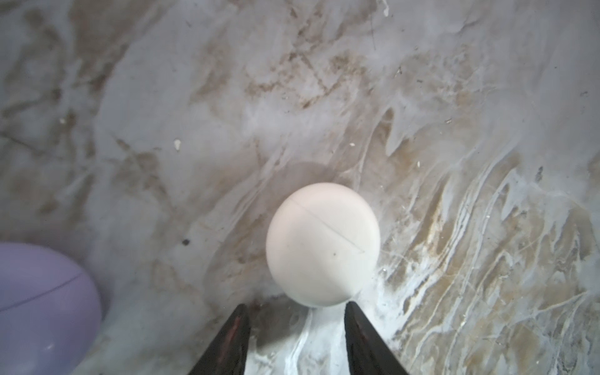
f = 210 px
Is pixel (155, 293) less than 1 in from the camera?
No

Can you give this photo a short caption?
Rounded objects on a marbled surface

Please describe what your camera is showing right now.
A smooth white rounded object with a thin seam line sits on a grey, white and brown marbled surface, with part of a purple rounded object at the left edge and two dark gripper fingertips at the bottom.

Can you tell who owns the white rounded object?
No, I can't tell its owner.

